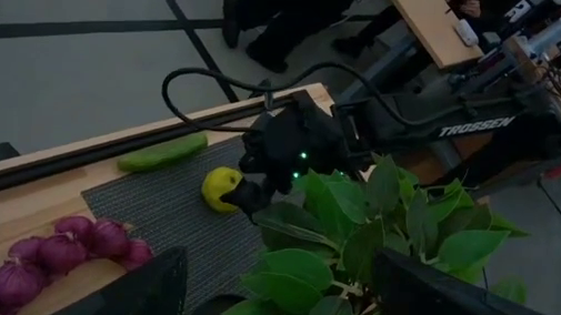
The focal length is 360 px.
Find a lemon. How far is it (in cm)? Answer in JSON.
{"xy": [222, 179], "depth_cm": 59.2}
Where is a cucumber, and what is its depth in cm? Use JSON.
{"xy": [161, 154], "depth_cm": 58.3}
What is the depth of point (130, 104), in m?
1.691
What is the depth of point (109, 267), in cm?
49.3
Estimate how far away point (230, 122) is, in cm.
73.3
